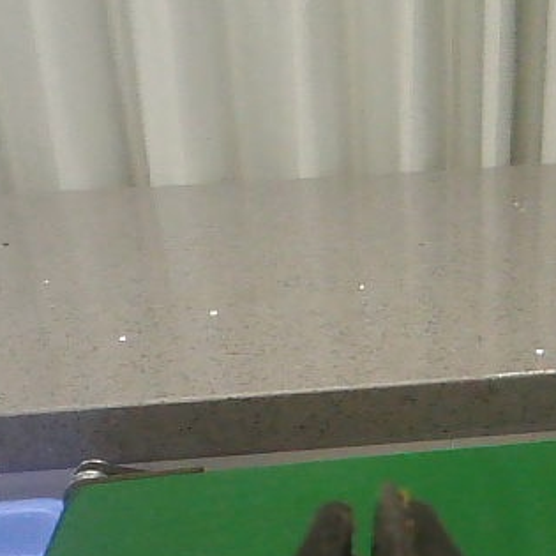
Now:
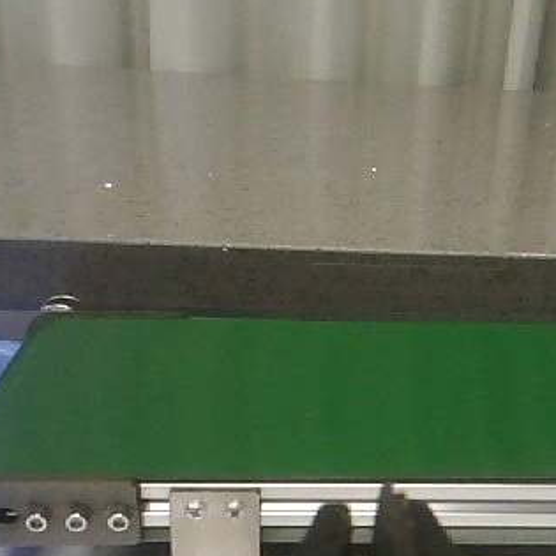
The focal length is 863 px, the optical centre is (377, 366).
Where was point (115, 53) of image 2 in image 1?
[117, 176]
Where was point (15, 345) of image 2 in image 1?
[56, 505]
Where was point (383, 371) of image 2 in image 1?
hidden
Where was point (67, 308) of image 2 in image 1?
[96, 473]
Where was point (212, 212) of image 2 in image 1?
[218, 359]
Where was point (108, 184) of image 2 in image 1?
[123, 337]
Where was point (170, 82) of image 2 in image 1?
[170, 199]
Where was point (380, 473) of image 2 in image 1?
out of view
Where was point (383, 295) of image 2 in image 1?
[378, 424]
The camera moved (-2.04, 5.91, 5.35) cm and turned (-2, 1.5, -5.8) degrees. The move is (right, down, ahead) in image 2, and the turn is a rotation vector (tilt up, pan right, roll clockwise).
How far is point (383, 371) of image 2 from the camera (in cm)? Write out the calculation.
Match in image 1: hidden, so can't triangulate
Depth ≈ 41.3 cm
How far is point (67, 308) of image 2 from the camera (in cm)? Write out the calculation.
Match in image 1: (96, 473)
Lens distortion: small
Without the rotation = (96, 473) rotated by (2, -1.5, 5.8) degrees = (64, 413)
Shift in y = 413 - 308 = 105 px
Pixels from centre = 413 - 366 = 47 px
Depth = (focal length · move down - pixels from centre · move ahead) / shift = (863 · 5.91 - 47 · 5.35) / 105 = (5100.33 - 251.45) / 105 = 4848.88 / 105 = 46.2 cm
